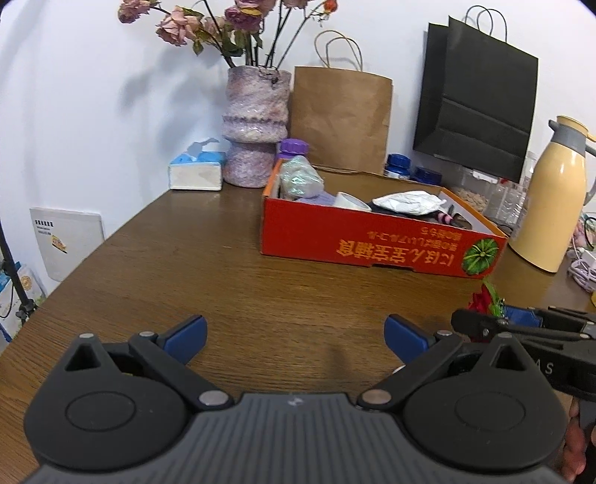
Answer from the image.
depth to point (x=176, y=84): 53 cm
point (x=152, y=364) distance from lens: 7 cm
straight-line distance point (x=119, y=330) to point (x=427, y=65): 70 cm
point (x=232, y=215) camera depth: 41 cm
